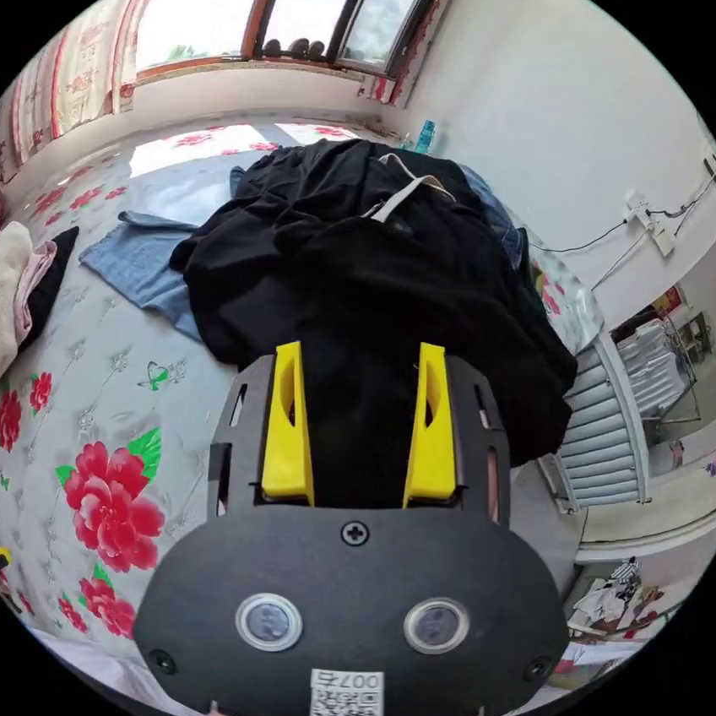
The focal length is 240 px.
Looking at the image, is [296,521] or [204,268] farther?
[204,268]

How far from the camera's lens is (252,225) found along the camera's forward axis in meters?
0.268

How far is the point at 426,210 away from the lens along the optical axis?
238 millimetres

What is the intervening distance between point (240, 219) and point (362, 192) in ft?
0.550

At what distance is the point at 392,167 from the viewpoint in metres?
0.273

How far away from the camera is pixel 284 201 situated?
0.298 metres

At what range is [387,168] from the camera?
0.267 meters

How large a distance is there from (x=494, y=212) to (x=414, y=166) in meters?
0.143

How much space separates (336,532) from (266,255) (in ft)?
0.887

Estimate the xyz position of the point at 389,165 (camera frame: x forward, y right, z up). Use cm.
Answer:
(27.5, 4.9, 27.8)

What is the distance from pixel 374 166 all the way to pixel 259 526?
37.7cm

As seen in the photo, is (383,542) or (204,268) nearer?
(383,542)

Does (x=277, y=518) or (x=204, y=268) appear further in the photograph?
(x=204, y=268)

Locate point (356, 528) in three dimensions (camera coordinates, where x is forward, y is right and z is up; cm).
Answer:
(4.7, 0.0, -3.9)

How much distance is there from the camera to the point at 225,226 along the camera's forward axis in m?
0.256

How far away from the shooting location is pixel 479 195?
30.0cm

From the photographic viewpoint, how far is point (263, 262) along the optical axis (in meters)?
0.246

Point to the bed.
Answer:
(100,376)
